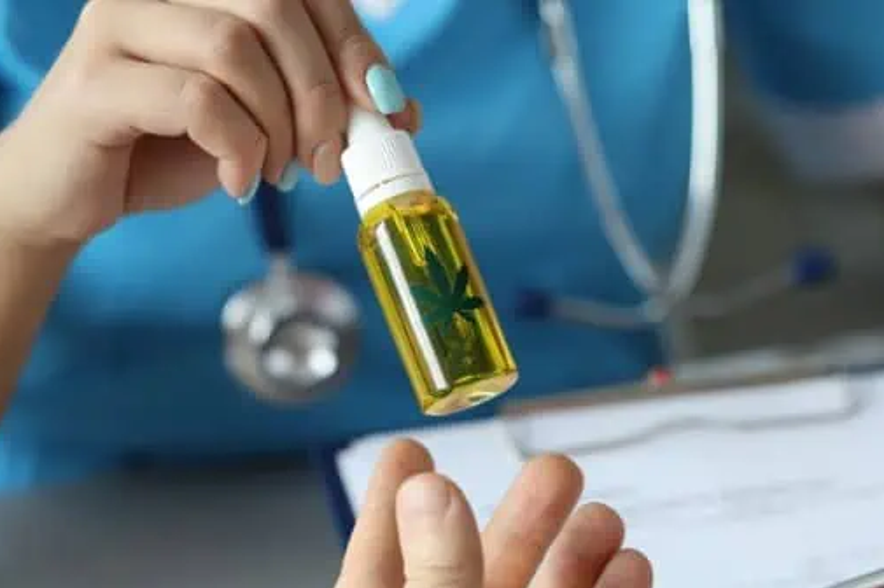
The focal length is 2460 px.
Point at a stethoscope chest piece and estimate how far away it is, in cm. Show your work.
Position in the image: (291, 335)
Edge pixels: (221, 322), (359, 349)
Span in the image = √((359 − 221)² + (349 − 322)²) = 141 px
Actual span ≈ 4.4 cm
Distance = focal length × actual span / span in the image = 2460 × 4.4 / 141 = 76.8 cm
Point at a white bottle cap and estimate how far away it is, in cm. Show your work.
Position in the image: (380, 161)
Edge pixels: (350, 107), (398, 195)
Span in the image = √((398 − 350)² + (195 − 107)²) = 100 px
Actual span ≈ 2.6 cm
Distance = focal length × actual span / span in the image = 2460 × 2.6 / 100 = 64.0 cm
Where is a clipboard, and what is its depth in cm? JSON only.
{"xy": [680, 422], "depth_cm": 75.7}
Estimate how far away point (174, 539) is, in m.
0.79
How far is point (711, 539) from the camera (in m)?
0.72
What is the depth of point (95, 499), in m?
0.81
